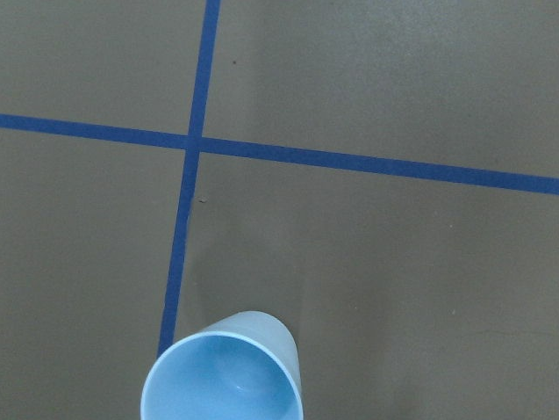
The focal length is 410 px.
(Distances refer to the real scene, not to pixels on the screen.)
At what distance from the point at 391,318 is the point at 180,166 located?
0.172 meters

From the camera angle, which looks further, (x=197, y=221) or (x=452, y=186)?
(x=197, y=221)

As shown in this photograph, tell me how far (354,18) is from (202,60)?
0.105m

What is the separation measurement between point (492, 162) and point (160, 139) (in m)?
0.218

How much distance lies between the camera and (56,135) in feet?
0.953

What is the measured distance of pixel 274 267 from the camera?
270 mm

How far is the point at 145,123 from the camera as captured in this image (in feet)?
0.926

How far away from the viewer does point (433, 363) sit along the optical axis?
0.842 feet

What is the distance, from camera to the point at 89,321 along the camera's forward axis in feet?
0.939

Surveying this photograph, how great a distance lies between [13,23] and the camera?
0.971 feet

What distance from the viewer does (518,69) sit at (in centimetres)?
25.2

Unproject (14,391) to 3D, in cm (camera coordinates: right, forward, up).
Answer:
(-19.2, 29.3, -13.2)

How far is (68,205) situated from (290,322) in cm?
17.7

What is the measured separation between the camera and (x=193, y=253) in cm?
27.7

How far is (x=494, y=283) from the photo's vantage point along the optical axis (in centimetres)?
25.3

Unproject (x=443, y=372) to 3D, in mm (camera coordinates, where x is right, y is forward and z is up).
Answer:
(103, 256, -102)

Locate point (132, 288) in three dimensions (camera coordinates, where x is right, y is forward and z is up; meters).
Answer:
(-0.102, 0.282, -0.055)

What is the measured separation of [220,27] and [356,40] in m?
0.092

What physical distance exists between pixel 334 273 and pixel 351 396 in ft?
0.263

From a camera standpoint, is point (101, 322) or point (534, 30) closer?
point (534, 30)
